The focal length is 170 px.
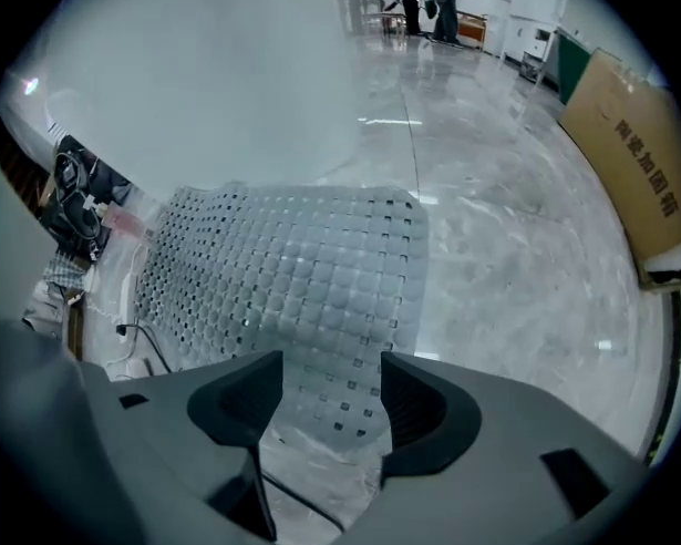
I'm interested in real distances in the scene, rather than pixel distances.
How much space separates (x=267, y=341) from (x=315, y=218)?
19.2 centimetres

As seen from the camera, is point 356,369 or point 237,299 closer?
point 356,369

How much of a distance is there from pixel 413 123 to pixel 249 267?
17.94 inches

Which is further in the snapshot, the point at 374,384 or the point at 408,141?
the point at 408,141

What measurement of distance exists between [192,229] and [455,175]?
21.71 inches

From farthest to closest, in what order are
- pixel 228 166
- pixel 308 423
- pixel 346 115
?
1. pixel 228 166
2. pixel 346 115
3. pixel 308 423

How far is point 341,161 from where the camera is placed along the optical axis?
27.0cm

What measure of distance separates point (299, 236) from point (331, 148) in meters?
0.157

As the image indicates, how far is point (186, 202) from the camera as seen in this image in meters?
0.338

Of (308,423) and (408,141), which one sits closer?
(308,423)

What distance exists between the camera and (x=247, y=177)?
11.46 inches

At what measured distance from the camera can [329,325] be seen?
202mm

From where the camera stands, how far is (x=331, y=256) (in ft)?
0.739

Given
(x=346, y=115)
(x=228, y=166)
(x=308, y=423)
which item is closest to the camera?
(x=308, y=423)

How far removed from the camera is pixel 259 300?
0.226 meters

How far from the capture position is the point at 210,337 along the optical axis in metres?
0.226

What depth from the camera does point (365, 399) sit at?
6.74 inches

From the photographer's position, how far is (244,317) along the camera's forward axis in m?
0.223

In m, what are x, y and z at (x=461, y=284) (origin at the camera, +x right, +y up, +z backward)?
(0.155, -0.015, -0.190)

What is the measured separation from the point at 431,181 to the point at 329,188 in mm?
171

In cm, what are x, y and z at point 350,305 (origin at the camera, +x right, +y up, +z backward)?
(1.2, -4.0, -20.4)

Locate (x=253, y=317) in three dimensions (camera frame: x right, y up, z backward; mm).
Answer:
(-126, -65, -221)

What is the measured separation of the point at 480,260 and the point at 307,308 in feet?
0.793
